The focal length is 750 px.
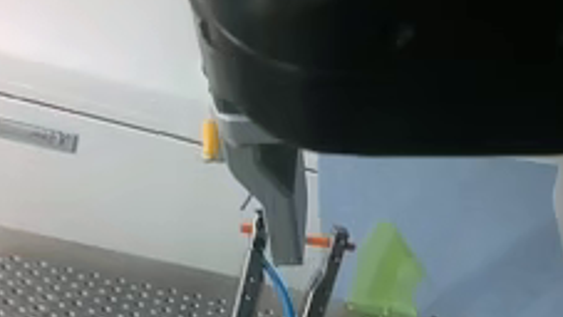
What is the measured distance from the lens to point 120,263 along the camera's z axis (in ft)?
2.142

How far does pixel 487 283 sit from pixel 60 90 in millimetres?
665

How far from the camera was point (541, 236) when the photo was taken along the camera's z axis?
3.270 ft

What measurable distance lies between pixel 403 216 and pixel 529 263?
177 mm

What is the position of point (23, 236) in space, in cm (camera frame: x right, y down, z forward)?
(-21.6, 6.7, 66.7)

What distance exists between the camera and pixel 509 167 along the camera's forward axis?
1153mm

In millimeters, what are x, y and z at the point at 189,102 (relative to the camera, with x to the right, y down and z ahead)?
(-143, -87, 1230)

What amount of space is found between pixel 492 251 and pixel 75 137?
61.4 centimetres

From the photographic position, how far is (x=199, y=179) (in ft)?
3.774

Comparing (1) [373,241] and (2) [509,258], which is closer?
(1) [373,241]

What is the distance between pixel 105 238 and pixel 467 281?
1.841 feet

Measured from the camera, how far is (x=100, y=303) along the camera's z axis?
1.880 feet

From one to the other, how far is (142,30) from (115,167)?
233mm

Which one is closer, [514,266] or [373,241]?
[373,241]

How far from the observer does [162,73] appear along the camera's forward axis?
4.095ft

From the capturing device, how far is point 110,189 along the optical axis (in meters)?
1.153

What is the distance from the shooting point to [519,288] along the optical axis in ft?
2.916

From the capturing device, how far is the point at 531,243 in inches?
38.52

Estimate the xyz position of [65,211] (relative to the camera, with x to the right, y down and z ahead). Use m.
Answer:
(-0.315, 0.080, 1.158)

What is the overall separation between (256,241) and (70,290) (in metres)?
0.358
